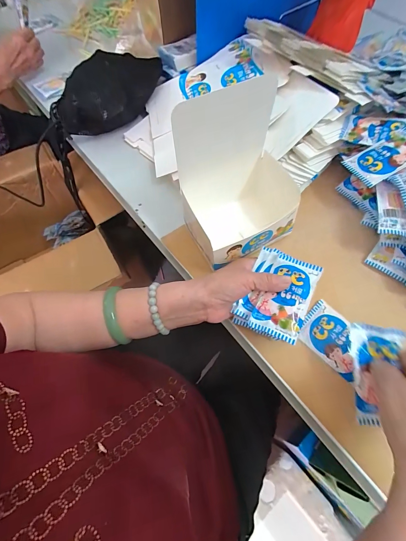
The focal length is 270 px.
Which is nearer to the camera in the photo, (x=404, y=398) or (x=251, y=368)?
(x=404, y=398)

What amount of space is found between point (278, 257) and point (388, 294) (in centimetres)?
17.6

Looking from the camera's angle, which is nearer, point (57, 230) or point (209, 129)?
point (209, 129)

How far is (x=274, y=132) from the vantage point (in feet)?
1.47

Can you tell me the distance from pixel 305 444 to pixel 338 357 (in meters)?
0.31

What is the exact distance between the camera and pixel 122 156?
0.53 m

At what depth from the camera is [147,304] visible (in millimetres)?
320

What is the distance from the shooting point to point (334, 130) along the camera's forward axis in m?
0.44

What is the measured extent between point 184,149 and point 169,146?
0.17 metres

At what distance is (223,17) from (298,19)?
0.21 m

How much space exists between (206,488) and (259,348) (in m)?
0.17

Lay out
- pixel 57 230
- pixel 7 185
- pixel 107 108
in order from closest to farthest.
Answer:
pixel 107 108
pixel 7 185
pixel 57 230

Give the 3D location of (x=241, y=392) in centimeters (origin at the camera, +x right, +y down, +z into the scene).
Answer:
(7.6, 24.0, 51.9)

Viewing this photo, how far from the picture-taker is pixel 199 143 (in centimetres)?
36.0

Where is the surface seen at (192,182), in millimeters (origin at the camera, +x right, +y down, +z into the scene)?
(-17, -140, 422)

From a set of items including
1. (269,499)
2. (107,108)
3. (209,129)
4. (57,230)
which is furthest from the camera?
(57,230)

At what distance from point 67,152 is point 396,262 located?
2.313ft

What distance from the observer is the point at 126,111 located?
0.50 m

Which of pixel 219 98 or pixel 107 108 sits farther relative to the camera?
pixel 107 108

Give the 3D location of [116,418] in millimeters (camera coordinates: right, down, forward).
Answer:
(-87, 149, 266)

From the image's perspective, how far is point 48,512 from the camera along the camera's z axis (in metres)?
0.18

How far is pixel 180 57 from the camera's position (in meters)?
0.56

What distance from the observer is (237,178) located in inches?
16.99
